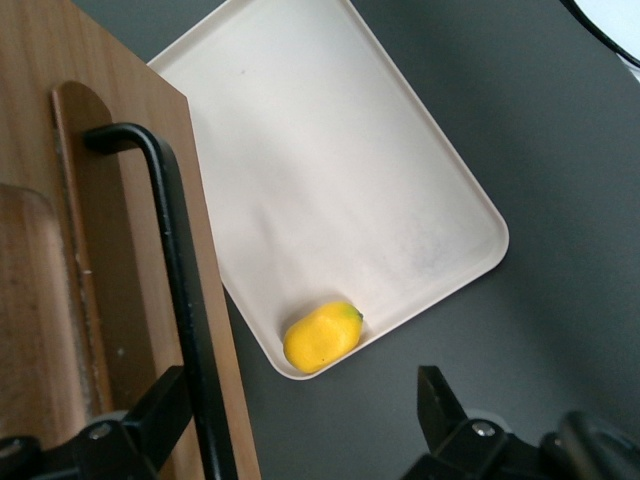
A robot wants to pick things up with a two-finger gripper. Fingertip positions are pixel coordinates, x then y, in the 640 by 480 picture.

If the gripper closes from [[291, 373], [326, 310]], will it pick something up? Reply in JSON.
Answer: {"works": false, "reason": "finger_hits_object"}

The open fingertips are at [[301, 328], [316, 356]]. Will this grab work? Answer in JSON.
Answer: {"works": false, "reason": "too_narrow"}

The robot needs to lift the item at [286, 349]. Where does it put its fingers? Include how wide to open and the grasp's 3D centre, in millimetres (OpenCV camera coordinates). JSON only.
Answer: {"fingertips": [[306, 302], [345, 363]], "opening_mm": 71, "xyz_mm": [1, 92, 384]}

